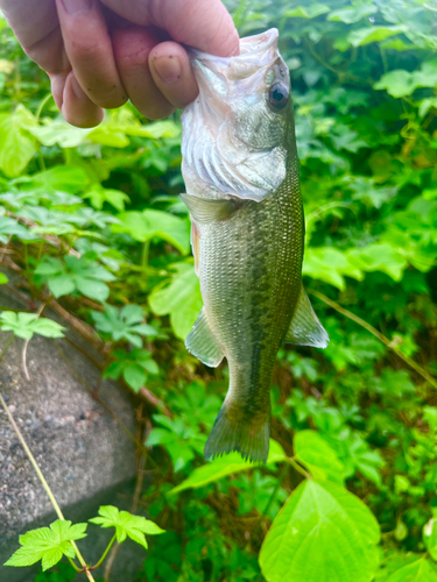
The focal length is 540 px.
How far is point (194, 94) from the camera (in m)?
0.224
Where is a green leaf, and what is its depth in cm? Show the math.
Position in the image: (226, 468)
Opposite edges: (167, 494), (282, 449)
Apparent size = sqrt((282 - 167)**2 + (494 - 449)**2) = 123 px
Actual size ~ 6.5 cm
Depth = focal length * actual size / apparent size = 540 * 6.5 / 123 = 28.5 cm
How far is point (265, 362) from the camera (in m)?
0.231
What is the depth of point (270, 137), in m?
0.228
